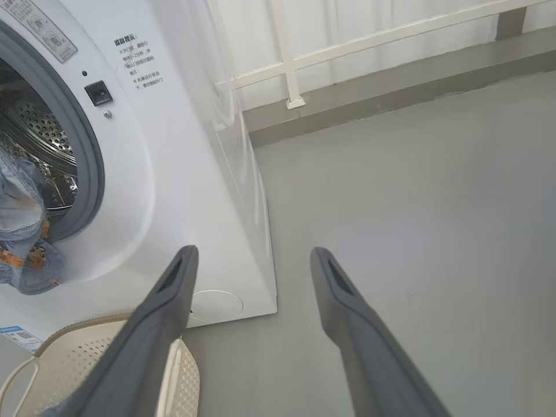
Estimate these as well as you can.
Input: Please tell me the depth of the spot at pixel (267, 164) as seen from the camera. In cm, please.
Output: I'd say 96.6 centimetres.
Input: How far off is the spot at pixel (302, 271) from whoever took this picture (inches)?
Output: 23.6 inches from the camera.
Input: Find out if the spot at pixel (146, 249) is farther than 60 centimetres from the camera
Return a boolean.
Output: false
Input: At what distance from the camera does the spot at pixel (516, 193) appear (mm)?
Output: The depth is 631 millimetres.
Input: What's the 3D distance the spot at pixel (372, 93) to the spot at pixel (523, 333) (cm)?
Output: I'd say 82.9 centimetres.
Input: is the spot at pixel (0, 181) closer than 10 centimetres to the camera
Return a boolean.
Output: false
